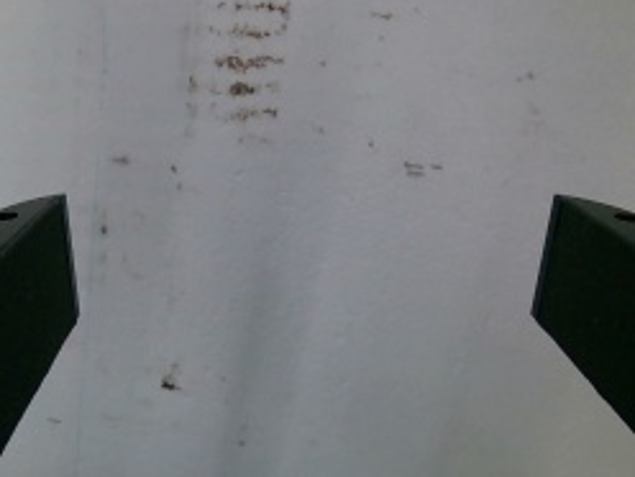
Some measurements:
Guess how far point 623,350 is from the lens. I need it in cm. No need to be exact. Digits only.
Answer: 9
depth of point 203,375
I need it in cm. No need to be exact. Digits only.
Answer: 25
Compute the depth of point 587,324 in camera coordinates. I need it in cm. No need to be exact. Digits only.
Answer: 10
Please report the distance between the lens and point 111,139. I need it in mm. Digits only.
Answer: 231
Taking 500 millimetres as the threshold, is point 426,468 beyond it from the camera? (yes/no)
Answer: no
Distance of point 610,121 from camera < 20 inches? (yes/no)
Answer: yes
